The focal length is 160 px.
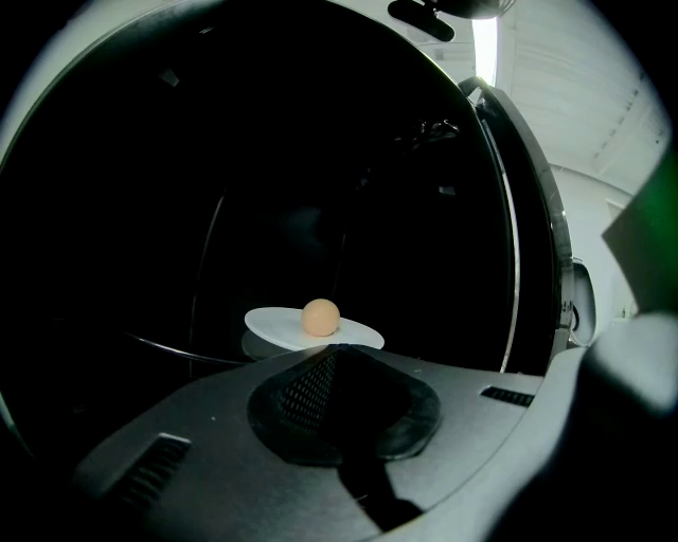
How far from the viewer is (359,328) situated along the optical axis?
0.170 m
